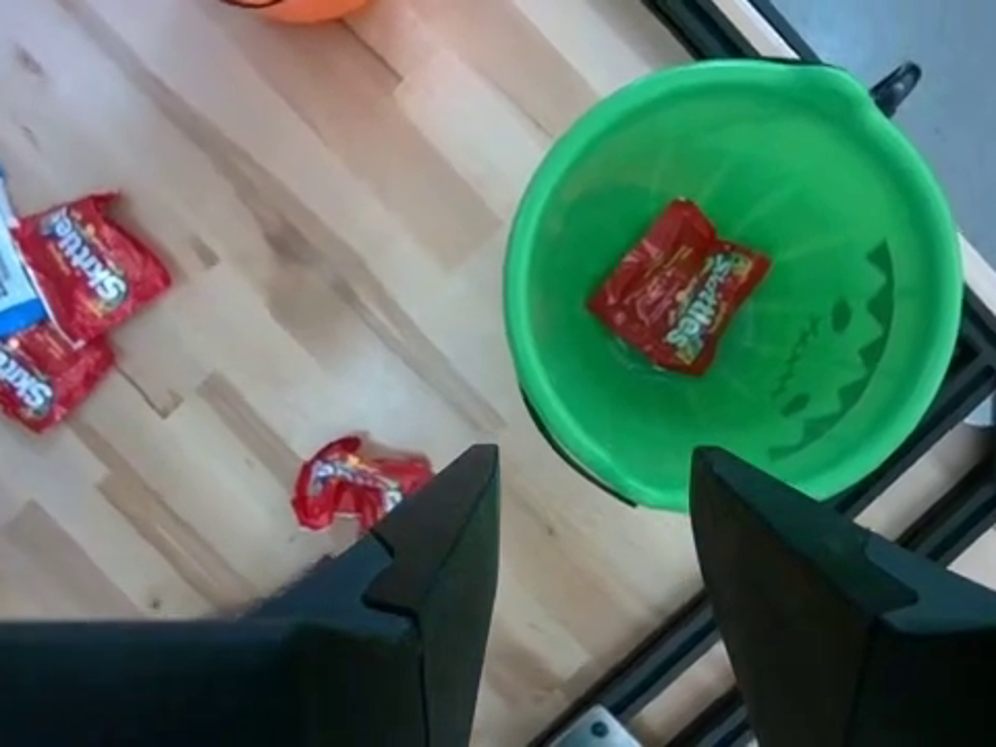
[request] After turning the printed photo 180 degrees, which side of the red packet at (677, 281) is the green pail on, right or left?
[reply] Left.
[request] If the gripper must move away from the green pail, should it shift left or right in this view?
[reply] Left.
